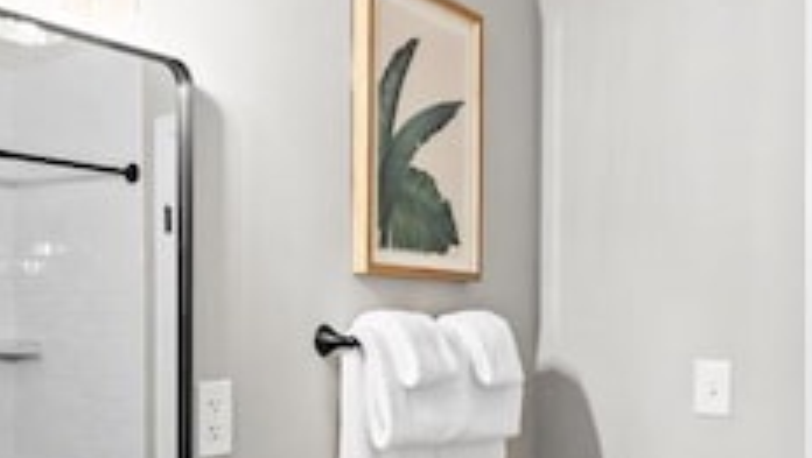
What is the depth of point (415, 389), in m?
1.916
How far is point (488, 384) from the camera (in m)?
2.108
